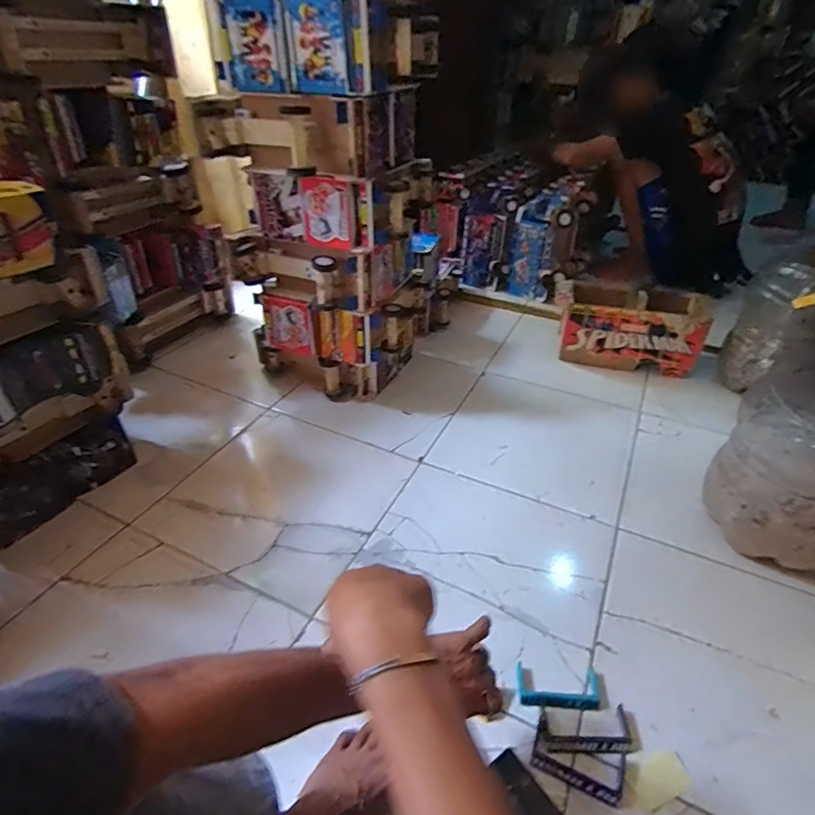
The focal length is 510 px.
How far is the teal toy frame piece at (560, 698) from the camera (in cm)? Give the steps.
Endpoints: (516, 684), (600, 690)
Physical span ≈ 11.5 cm
Span in the image = √((600 - 516)² + (690 - 684)²) = 84 px
Distance = focal length × physical span / span in the image = 510 × 11.5 / 84 = 69.8 cm
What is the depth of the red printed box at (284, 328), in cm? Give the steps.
Endpoints: (288, 297), (288, 353)
Physical span ≈ 12.9 cm
Span in the image = 353 - 297 = 56 px
Distance = focal length × physical span / span in the image = 510 × 12.9 / 56 = 117.5 cm
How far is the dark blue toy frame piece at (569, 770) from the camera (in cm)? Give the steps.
Endpoints: (534, 738), (623, 785)
Physical span ≈ 12.6 cm
Span in the image = √((623 - 534)² + (785 - 738)²) = 101 px
Distance = focal length × physical span / span in the image = 510 × 12.6 / 101 = 63.6 cm
